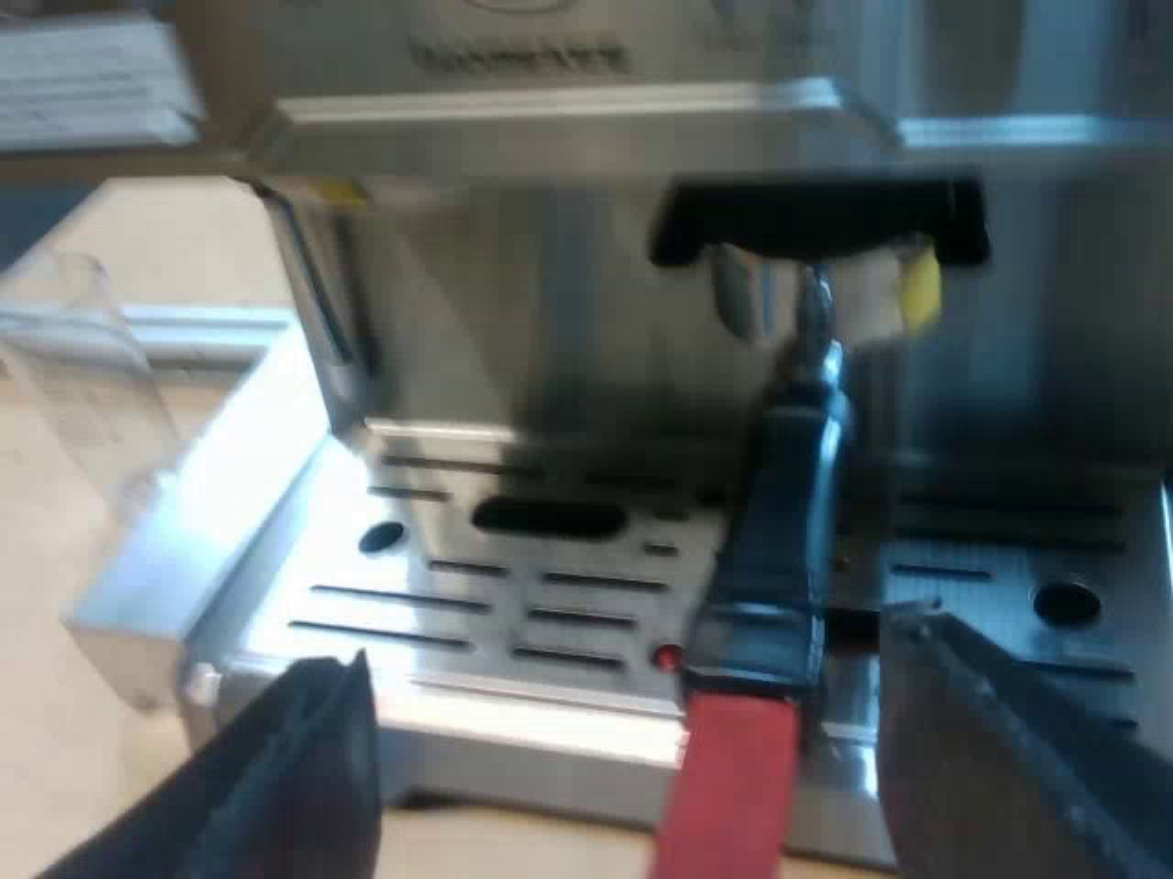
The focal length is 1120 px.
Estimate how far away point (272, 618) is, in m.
0.368
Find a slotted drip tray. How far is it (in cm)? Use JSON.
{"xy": [482, 566], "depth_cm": 37.2}
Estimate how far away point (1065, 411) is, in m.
0.351
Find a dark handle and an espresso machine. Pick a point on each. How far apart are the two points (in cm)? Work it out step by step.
Dark handle: pixel (803, 220), depth ≈ 25.6 cm
Espresso machine: pixel (572, 224), depth ≈ 35.5 cm
Gap in the image plane ≈ 5.9 cm
Depth gap = 35.5 - 25.6 = 9.9 cm
Total distance = sqrt(gap in the image plane^2 + depth gap^2) = sqrt(5.9^2 + 9.9^2) = 11.5 cm
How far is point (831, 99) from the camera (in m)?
0.189
